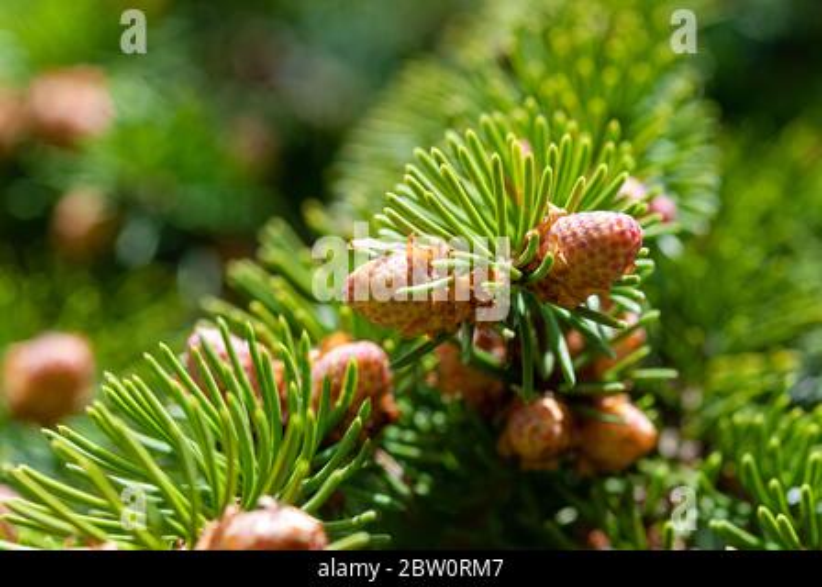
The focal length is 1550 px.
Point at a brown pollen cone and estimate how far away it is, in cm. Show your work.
Position in the image: (265, 529)
Opposite edges: (202, 532), (322, 529)
Apparent size = √((322 − 202)² + (532 − 529)²) = 120 px
Real size ≈ 1.1 cm
Distance = focal length × real size ÷ apparent size = 1550 × 1.1 ÷ 120 = 14.2 cm
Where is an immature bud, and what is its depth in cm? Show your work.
Position in the image: (411, 307)
Opposite edges: (345, 283), (479, 303)
Apparent size = √((479 − 345)² + (303 − 283)²) = 135 px
Real size ≈ 1.3 cm
Distance = focal length × real size ÷ apparent size = 1550 × 1.3 ÷ 135 = 14.9 cm
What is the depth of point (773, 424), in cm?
17.4
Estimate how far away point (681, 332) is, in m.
0.200
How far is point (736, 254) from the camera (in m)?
0.203
